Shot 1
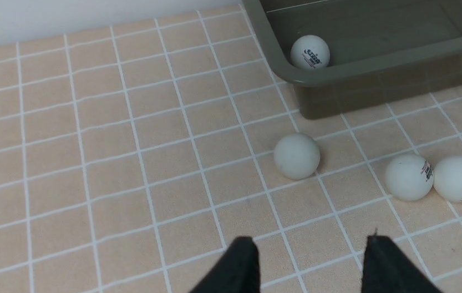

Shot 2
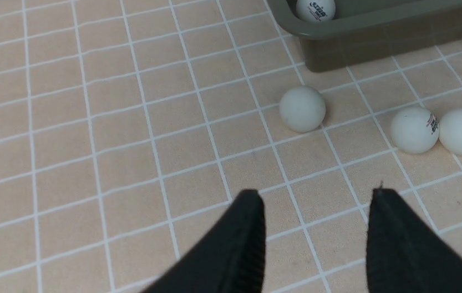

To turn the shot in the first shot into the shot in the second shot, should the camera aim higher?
no
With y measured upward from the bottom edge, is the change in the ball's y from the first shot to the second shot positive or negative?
positive
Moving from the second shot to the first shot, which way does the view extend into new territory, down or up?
up
